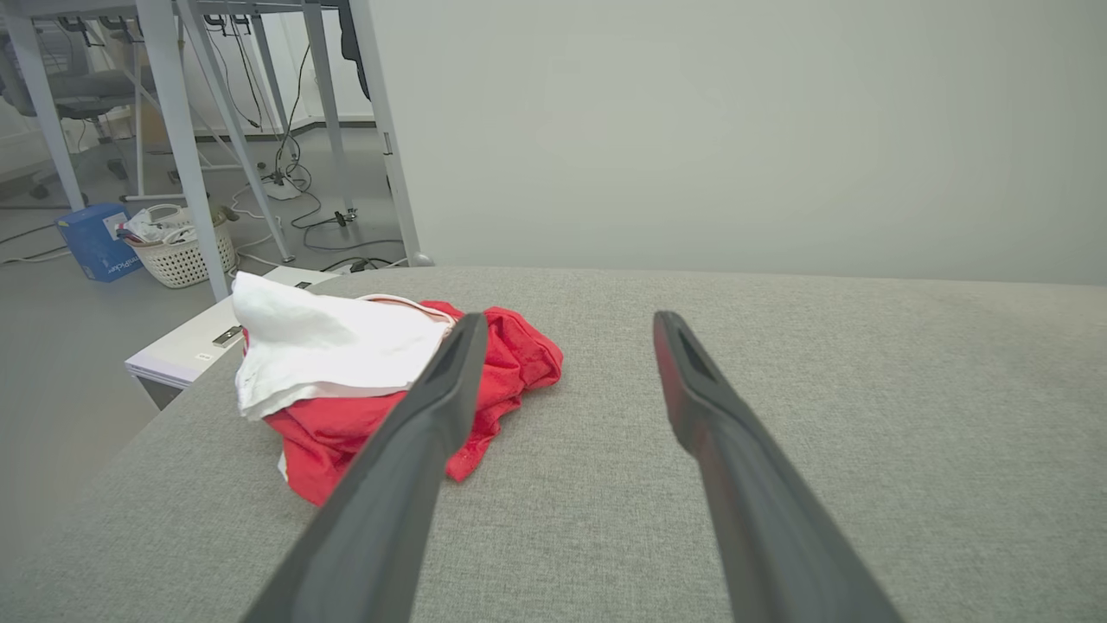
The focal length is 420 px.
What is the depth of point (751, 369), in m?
0.315
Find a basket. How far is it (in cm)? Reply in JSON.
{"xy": [170, 260], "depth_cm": 111.5}
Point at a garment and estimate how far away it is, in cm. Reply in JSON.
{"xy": [324, 427], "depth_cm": 22.1}
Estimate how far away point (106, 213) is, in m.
1.160
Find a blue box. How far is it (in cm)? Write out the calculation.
Pixel: (105, 256)
Edge pixels: (87, 207), (114, 279)
Size in pixels = √((114 - 87)² + (279 - 207)²) = 77 px
Actual size ≈ 21.6 cm
Distance from the camera = focal length · actual size / size in pixels = 420 · 21.6 / 77 = 117.8 cm
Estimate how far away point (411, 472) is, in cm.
6.6
